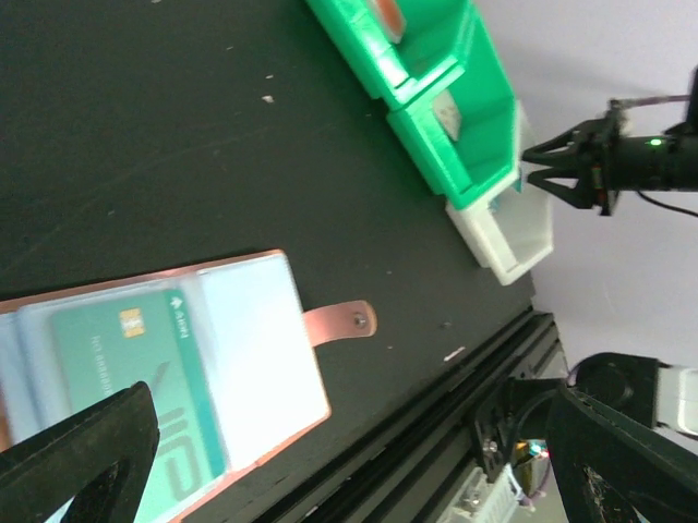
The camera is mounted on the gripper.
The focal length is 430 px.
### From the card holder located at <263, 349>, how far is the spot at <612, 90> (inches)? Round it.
It's about 27 in.

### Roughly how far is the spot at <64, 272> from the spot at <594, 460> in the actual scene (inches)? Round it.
Around 7 in.

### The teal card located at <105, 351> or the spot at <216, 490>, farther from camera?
The spot at <216, 490> is the more distant one.

